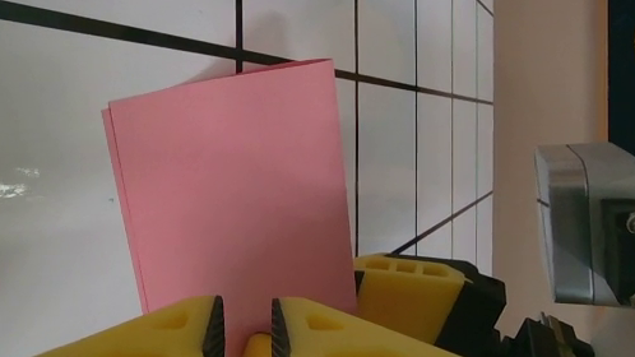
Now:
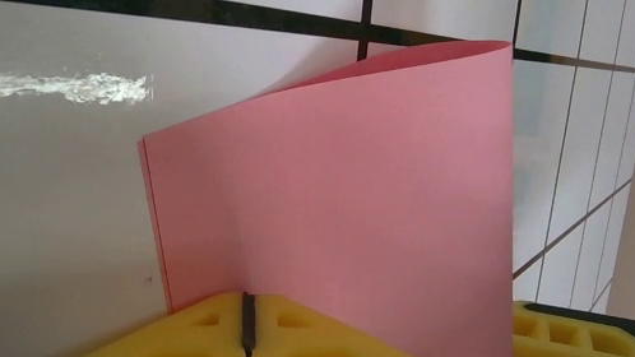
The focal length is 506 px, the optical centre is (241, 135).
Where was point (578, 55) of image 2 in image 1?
[416, 83]
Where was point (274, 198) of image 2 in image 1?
[189, 154]
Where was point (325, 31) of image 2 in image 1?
[211, 51]
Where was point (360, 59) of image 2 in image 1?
[238, 71]
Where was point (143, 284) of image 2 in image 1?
[111, 201]
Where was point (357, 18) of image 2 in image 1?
[233, 45]
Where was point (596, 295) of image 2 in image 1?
hidden
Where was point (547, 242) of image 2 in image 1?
[417, 233]
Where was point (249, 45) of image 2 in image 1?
[166, 59]
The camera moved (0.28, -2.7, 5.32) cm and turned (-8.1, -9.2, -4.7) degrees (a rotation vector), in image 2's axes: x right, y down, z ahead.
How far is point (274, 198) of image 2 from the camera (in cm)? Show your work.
Match in image 1: (189, 154)
Lens distortion: small
Without the rotation = (189, 154) rotated by (8.1, 9.2, 4.7) degrees = (272, 81)
Disparity in y = 81 - 198 = -117 px
Pixels from centre = 81 - 135 = -54 px
Depth = (focal length · move down - pixels from centre · move ahead) / disparity = (506 · (-2.7) - (-54) · 5.32) / (-117) = (-1366.2 - (-287.28)) / (-117) = -1078.92 / (-117) = 9.2 cm
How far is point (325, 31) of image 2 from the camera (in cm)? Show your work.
Match in image 1: (211, 51)
Lens distortion: small
Without the rotation = (211, 51) rotated by (8.1, 9.2, 4.7) degrees = (303, -24)
Disparity in y = -24 - 31 = -55 px
Pixels from centre = -24 - 135 = -159 px
Depth = (focal length · move down - pixels from centre · move ahead) / disparity = (506 · (-2.7) - (-159) · 5.32) / (-55) = (-1366.2 - (-845.88)) / (-55) = -520.32 / (-55) = 9.5 cm
